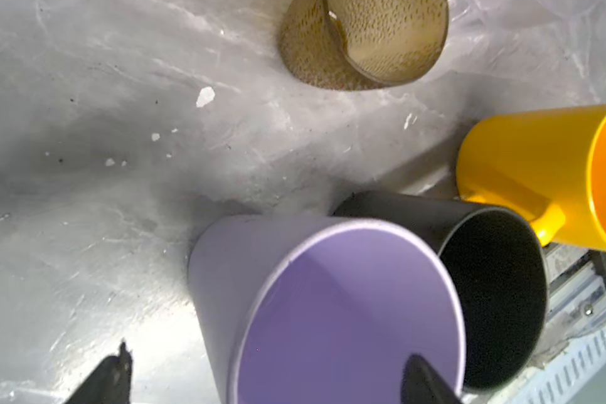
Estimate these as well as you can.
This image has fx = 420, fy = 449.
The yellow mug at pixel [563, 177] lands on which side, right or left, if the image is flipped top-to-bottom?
right

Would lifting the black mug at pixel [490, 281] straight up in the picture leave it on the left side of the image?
no

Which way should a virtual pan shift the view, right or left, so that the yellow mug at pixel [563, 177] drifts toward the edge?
left

